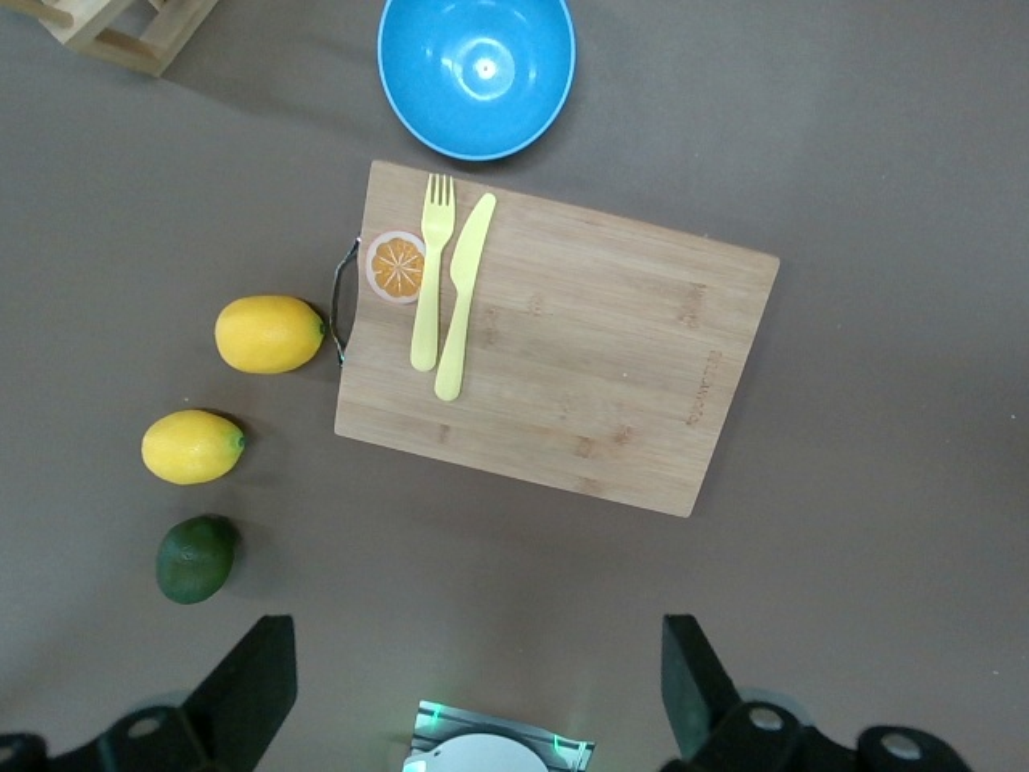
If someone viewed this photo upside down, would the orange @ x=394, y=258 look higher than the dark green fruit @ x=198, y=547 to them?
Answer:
no
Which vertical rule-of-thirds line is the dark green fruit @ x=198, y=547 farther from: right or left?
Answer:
right
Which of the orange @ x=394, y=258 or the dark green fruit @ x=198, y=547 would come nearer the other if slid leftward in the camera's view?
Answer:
the orange
